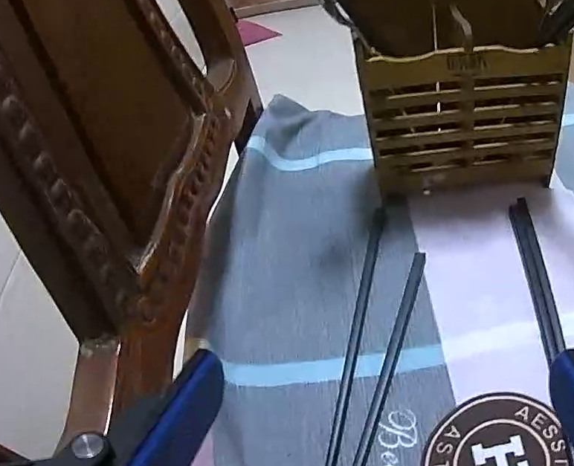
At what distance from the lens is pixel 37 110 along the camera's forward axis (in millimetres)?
163

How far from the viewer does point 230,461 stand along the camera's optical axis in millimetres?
210

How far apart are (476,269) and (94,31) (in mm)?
271

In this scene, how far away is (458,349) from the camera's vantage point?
0.245 metres

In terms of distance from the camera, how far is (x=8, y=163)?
0.151 m

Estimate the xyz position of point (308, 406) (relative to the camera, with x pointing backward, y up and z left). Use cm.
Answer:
(-24.6, -9.8, -0.9)

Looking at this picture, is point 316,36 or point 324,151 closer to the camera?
point 324,151

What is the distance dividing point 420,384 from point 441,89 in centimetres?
18.2

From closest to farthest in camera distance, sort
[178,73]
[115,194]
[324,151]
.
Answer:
[115,194] < [178,73] < [324,151]

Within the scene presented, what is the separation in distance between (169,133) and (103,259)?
0.108 metres

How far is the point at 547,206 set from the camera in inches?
11.73

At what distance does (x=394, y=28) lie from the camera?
0.962 feet

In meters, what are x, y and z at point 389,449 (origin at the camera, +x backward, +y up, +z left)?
(-0.216, -0.114, -0.049)

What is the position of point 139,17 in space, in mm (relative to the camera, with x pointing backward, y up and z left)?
(-247, 128, 96)

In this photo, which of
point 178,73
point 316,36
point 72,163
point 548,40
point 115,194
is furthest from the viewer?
point 316,36

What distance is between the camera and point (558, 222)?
0.285 m

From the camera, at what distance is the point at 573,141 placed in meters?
0.331

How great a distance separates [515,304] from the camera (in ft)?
0.829

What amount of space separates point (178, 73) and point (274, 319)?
0.563 ft

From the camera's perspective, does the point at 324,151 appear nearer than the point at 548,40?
No

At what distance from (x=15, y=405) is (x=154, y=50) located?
57.5cm

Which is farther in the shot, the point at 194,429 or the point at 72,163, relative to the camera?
the point at 72,163

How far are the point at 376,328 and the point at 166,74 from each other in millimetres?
208
